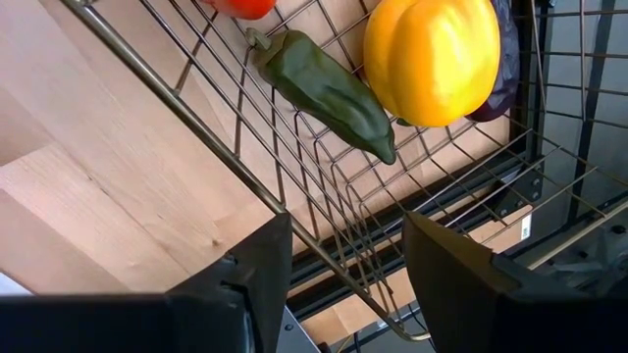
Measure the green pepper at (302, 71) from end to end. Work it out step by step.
Actual size ≈ 12.2 cm
Endpoints: (251, 28), (395, 150)
Size in the image = √((395 − 251)² + (150 − 28)²) = 189 px
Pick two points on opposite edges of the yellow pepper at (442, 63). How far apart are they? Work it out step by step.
Actual size ≈ 8.6 cm
Endpoints: (363, 63), (498, 63)
Size in the image = 498 − 363 = 135 px
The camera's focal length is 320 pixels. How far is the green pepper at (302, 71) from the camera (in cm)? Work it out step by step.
Distance = focal length × actual size / size in the image = 320 × 12.2 / 189 = 20.7 cm
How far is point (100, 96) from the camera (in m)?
0.20
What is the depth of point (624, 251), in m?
2.03
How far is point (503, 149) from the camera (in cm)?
31.2
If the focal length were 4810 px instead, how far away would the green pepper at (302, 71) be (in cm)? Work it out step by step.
Distance = focal length × actual size / size in the image = 4810 × 12.2 / 189 = 310.5 cm
